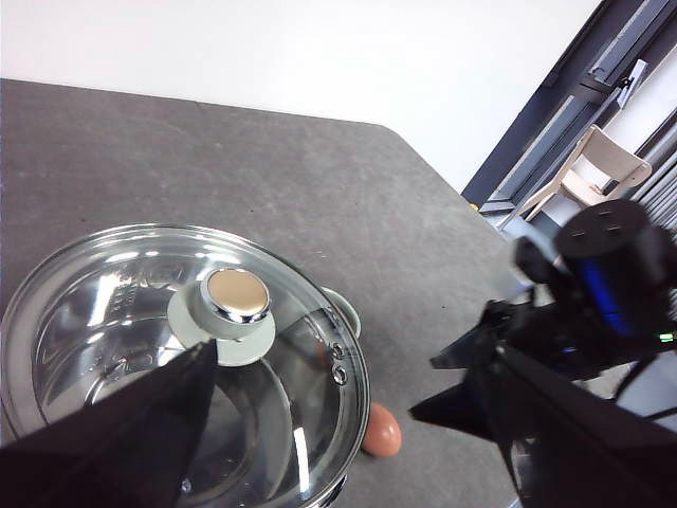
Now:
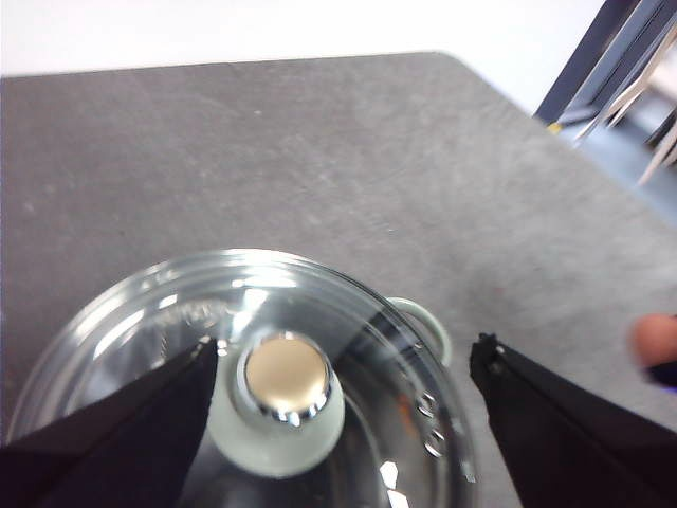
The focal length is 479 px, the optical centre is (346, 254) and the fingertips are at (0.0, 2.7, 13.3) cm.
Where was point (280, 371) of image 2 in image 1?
[233, 291]
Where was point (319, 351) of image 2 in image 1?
[263, 285]
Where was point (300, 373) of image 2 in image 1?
[247, 296]
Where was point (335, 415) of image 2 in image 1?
[267, 336]
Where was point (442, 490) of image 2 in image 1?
[341, 407]
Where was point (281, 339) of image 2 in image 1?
[236, 271]
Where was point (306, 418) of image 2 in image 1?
[247, 321]
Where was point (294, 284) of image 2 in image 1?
[241, 261]
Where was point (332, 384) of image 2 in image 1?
[268, 313]
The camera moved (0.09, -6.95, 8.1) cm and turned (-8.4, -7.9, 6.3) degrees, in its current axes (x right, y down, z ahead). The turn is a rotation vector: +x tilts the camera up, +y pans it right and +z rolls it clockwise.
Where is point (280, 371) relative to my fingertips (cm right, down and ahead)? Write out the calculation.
In image 1: (233, 291)
Lens distortion: small
Without the rotation = (233, 291) rotated by (8.4, 7.9, -6.3) degrees = (302, 229)
Shift in y = 229 - 371 = -142 px
Pixels from centre = 229 - 254 = -25 px
Depth = (focal length × move down - pixels from centre × move ahead) / shift = (479 × (-6.95) - (-25) × 8.1) / (-142) = (-3329.05 - (-202.5)) / (-142) = -3126.55 / (-142) = 22.0 cm
Right of the camera = (x - centre x) × depth / focal length = (280 - 346) × 22.0 / 479 = -3.0 cm
Down from the camera = (y - centre y) × depth / focal length = (371 - 254) × 22.0 / 479 = 5.4 cm
From the fingertips = (right, down, depth) - fingertips = (-3.0, 5.4, 22.0) - (0.0, 2.7, 13.3) = (-3.0, 2.7, 8.7) cm
Is that point where the fingertips would close? no
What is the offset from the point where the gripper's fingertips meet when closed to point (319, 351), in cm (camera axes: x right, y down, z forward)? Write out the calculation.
In image 1: (263, 285)
Lens distortion: small
Without the rotation = (263, 285) rotated by (8.4, 7.9, -6.3) degrees = (330, 220)
Shift in y = 220 - 351 = -131 px
Pixels from centre = 220 - 254 = -34 px
Depth = (focal length × move down - pixels from centre × move ahead) / shift = (479 × (-6.95) - (-34) × 8.1) / (-131) = (-3329.05 - (-275.4)) / (-131) = -3053.65 / (-131) = 23.3 cm
Right of the camera = (x - centre x) × depth / focal length = (319 - 346) × 23.3 / 479 = -1.3 cm
Down from the camera = (y - centre y) × depth / focal length = (351 - 254) × 23.3 / 479 = 4.7 cm
From the fingertips = (right, down, depth) - fingertips = (-1.3, 4.7, 23.3) - (0.0, 2.7, 13.3) = (-1.3, 2.0, 10.0) cm
Is that point where the fingertips would close? no
